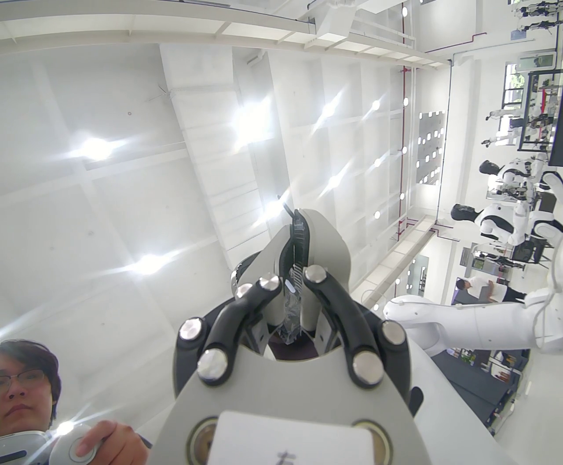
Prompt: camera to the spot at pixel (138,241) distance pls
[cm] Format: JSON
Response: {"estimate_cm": 412.5}

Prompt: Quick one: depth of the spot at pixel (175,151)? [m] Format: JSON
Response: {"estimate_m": 4.264}

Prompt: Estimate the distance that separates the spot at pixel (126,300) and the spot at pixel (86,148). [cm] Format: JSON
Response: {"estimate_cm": 299.8}

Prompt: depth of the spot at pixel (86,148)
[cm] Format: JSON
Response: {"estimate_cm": 341.3}

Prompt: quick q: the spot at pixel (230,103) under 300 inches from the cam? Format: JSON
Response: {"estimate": true}

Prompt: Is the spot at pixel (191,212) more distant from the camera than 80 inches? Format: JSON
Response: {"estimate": true}

